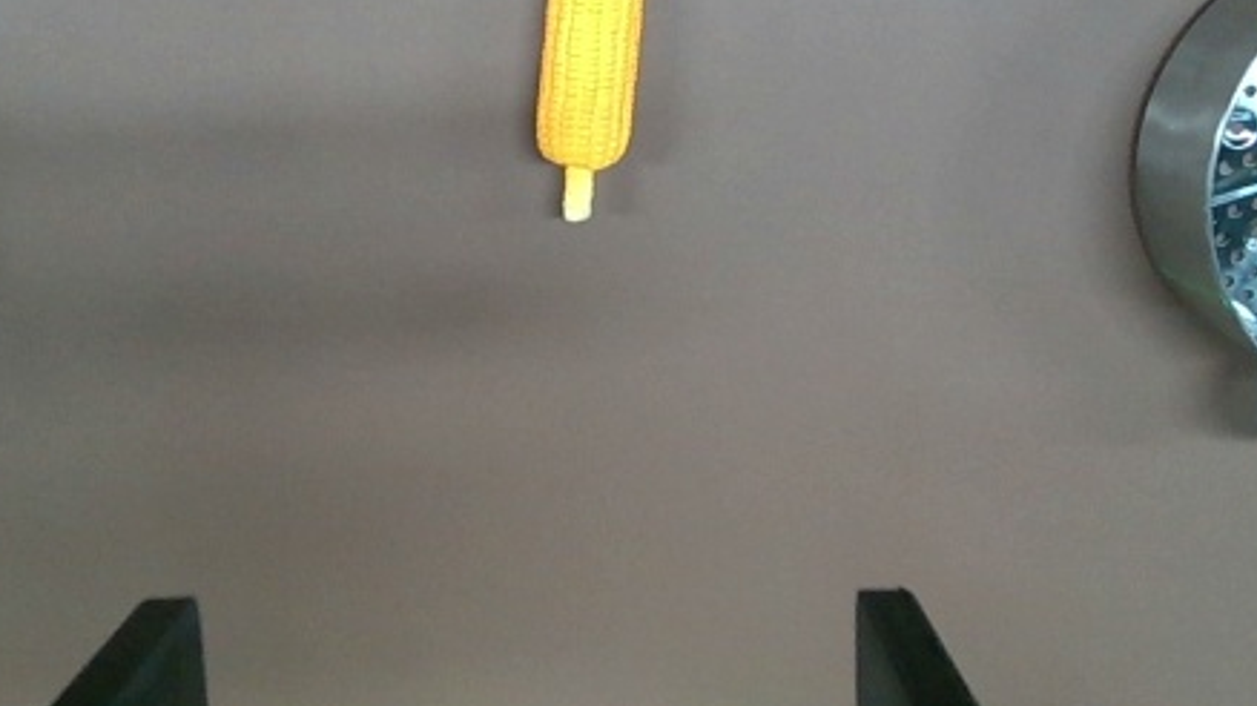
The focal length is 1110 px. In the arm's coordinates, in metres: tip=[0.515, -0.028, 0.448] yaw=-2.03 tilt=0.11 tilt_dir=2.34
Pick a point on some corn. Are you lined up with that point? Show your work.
Corn: pixel (592, 24)
Spot straight below the gripper: (606, 144)
Error right in the picture ≈ -0.006 m
Error up in the picture ≈ 0.061 m
Picture right, in the arm's axes = (cos(yaw), sin(yaw)) = (cos(-2.03), sin(-2.03)) = (-0.443, -0.896)
Picture up, in the arm's axes = (-sin(yaw), cos(yaw)) = (0.896, -0.443)
Move = error right × picture right + error up × picture up = -0.006 × (-0.443, -0.896) + 0.061 × (0.896, -0.443) = (0.057, -0.022) m
New position = tip + move = (0.515, -0.028) + (0.057, -0.022) = (0.572, -0.050) m
Length of the move = √(0.057² + (-0.022)²) = 0.061 m
Lined up (within 0.02 m)? 0.061 ≥ 0.02, so no
